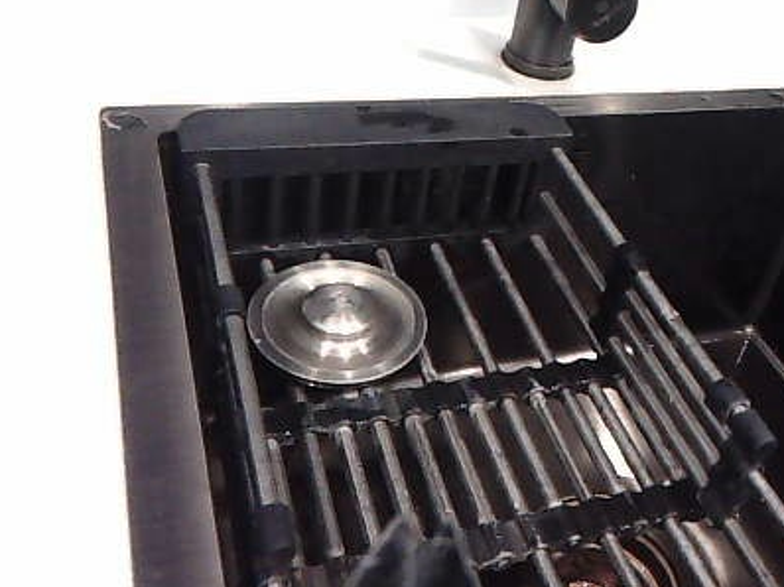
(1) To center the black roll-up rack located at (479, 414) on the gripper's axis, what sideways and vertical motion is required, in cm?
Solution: left: 0.9 cm, then down: 21.3 cm
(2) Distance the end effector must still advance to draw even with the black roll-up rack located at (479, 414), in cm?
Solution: around 25.3 cm
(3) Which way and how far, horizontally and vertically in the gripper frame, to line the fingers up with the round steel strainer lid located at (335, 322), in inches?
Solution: left: 3.1 in, then down: 7.0 in
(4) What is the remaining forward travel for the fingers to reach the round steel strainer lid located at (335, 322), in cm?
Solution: around 27.9 cm
